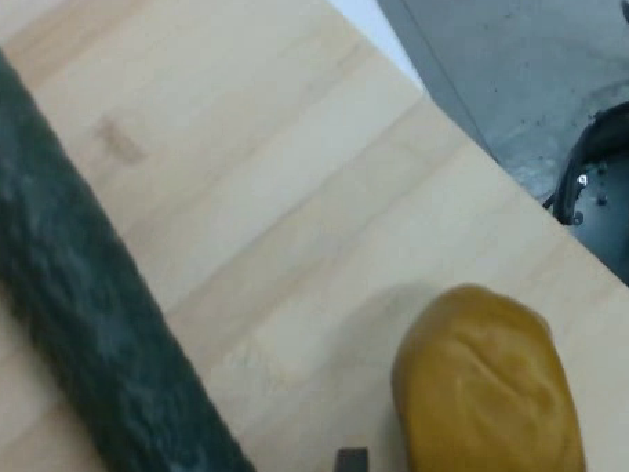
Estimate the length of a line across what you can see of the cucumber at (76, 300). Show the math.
Physical size ≈ 3.7 cm
Edge pixels: (26, 330), (136, 266)
Apparent size = √((136 - 26)² + (330 - 266)²) = 127 px
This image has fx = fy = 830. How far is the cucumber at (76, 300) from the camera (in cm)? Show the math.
Depth = focal length · physical size / apparent size = 830 · 3.7 / 127 = 24.2 cm
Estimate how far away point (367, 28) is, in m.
0.326
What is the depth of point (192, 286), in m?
0.283
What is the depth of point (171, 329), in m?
0.278
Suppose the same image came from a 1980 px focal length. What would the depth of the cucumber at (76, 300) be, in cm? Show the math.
Depth = focal length · physical size / apparent size = 1980 · 3.7 / 127 = 57.7 cm
